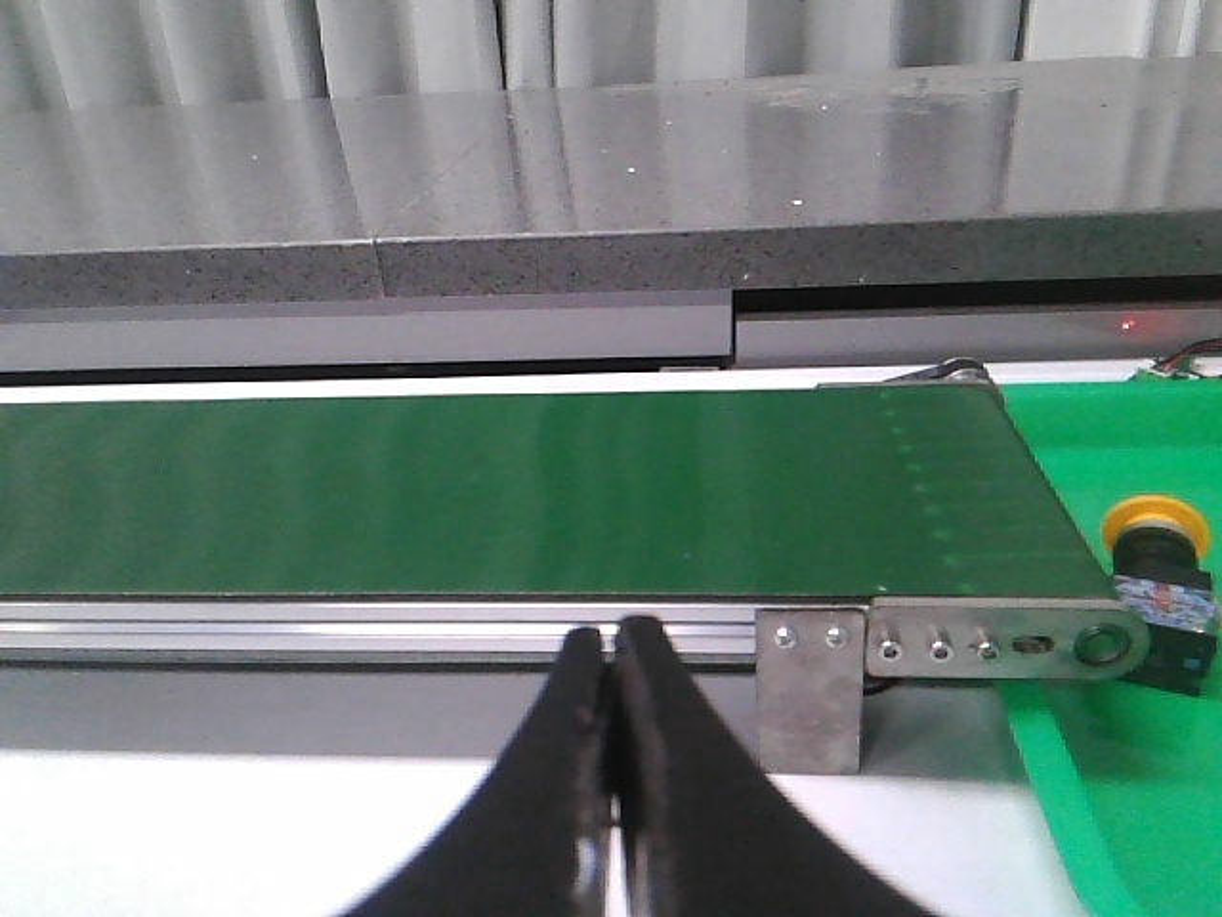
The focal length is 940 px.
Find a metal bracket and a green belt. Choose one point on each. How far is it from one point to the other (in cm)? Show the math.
Metal bracket: pixel (810, 686), depth ~ 30.2 cm
Green belt: pixel (476, 495), depth ~ 35.6 cm
Offset in the image plane ~ 12.8 cm
Depth offset = 35.6 - 30.2 = 5.4 cm
Total distance = sqrt(offset in the image plane**2 + depth offset**2) = sqrt(12.8**2 + 5.4**2) = 13.9 cm
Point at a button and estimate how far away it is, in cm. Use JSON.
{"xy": [1158, 564], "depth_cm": 35.5}
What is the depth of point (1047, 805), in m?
0.27
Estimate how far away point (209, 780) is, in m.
0.33
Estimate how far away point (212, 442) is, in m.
0.41
